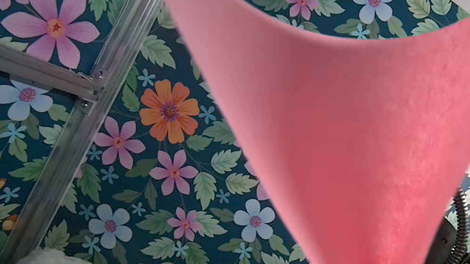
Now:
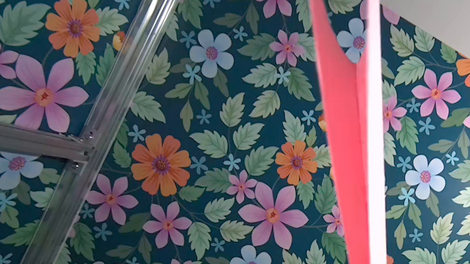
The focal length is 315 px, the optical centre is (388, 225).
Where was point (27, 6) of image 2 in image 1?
out of view
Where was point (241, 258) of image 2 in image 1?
[245, 211]
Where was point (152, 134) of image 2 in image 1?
[162, 80]
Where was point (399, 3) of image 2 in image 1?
out of view
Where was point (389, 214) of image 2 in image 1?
hidden
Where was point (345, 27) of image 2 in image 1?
out of view
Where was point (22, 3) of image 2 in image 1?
out of view
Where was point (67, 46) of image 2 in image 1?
out of view
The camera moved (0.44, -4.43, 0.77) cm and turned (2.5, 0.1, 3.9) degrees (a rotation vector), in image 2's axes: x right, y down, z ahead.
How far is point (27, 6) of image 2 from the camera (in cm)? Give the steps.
Match in image 1: out of view, so can't triangulate
Depth: about 42.9 cm
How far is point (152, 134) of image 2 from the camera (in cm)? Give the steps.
Match in image 1: (162, 80)
Lens distortion: small, but non-square pixels can throw off triangulation
Depth: about 64.0 cm
